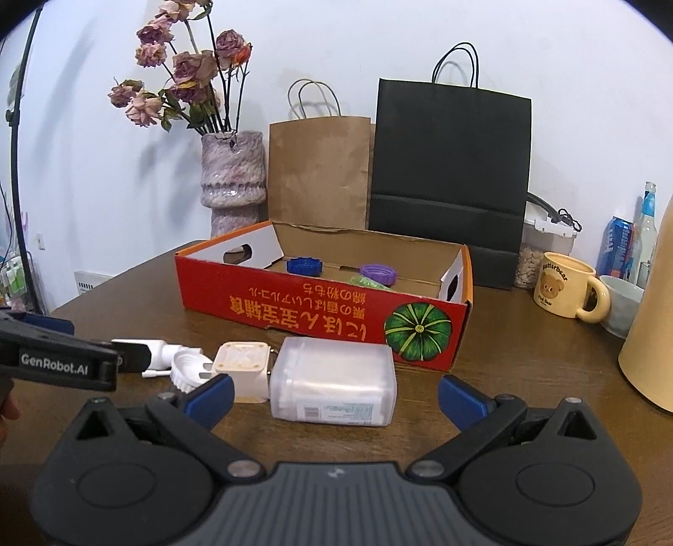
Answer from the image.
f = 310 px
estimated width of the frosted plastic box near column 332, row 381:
85 millimeters
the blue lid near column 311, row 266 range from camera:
466 millimeters
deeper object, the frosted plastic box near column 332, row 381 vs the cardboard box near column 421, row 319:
The cardboard box
